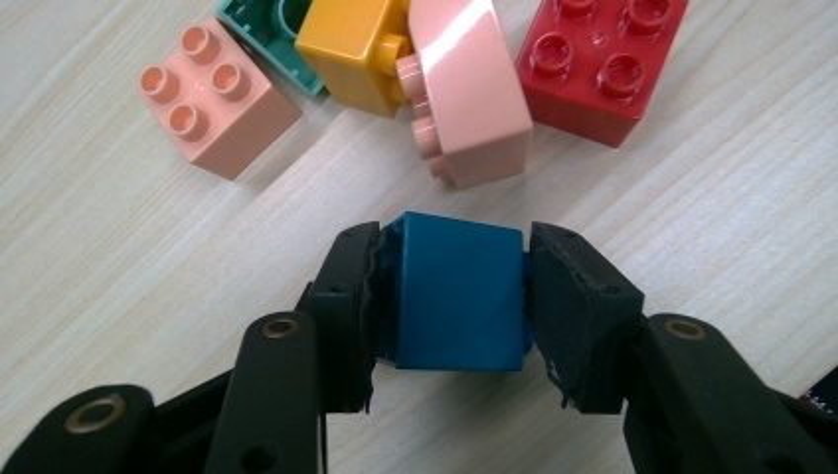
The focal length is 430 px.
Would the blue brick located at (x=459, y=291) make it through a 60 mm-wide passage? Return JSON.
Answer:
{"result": true}
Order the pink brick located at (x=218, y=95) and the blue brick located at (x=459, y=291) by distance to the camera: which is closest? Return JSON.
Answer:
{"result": "blue brick"}
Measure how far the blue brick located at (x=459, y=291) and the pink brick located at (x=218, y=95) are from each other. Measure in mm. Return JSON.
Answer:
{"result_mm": 86}
